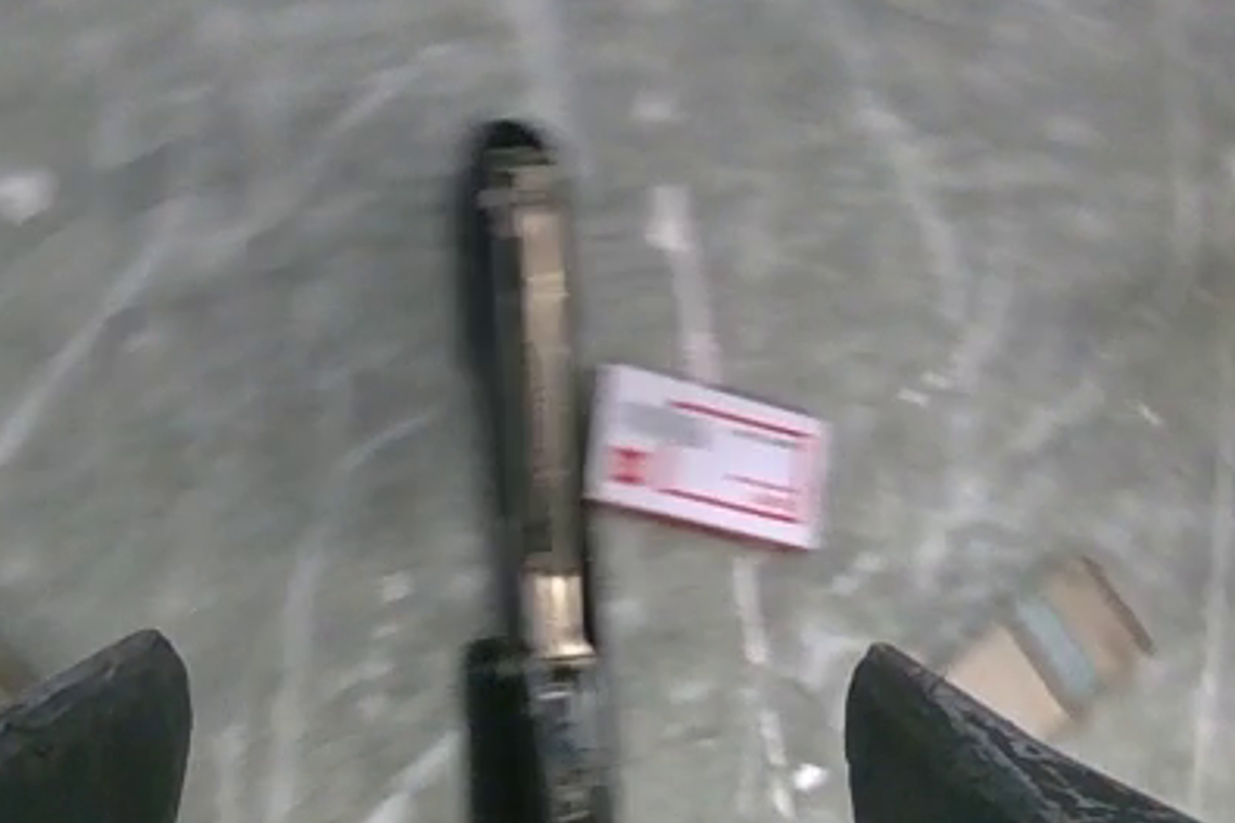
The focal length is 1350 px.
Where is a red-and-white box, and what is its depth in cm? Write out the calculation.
Position in the image: (703, 459)
Edges: (691, 526), (723, 393)
Apparent size = √((723 - 691)² + (526 - 393)²) = 137 px
Actual size ≈ 3.9 cm
Distance from the camera = focal length · actual size / apparent size = 1350 · 3.9 / 137 = 38.4 cm
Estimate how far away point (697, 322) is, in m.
0.394
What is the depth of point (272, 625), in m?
0.336
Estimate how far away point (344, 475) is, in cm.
35.0
